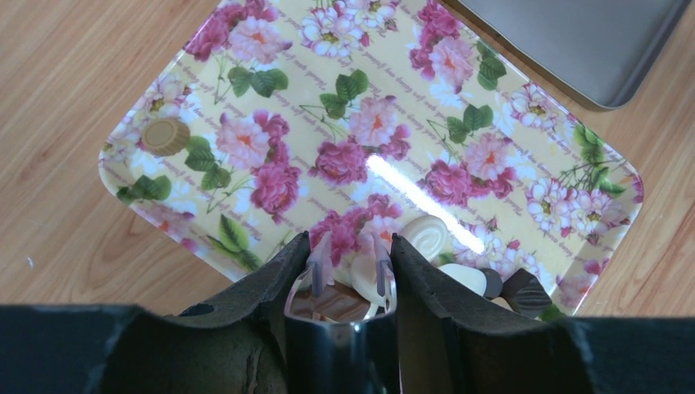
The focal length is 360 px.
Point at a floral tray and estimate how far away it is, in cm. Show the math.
Location: (368, 123)
Edge pixels: (123, 119), (634, 170)
Apparent size = √((634 − 123)² + (170 − 119)²) = 514 px
True size ≈ 32.6 cm
Depth = focal length × true size / apparent size = 360 × 32.6 / 514 = 22.8 cm
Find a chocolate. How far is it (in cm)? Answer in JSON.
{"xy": [524, 295], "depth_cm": 22.7}
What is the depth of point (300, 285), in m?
0.108
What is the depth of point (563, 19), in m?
0.252
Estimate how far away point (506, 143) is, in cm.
24.2
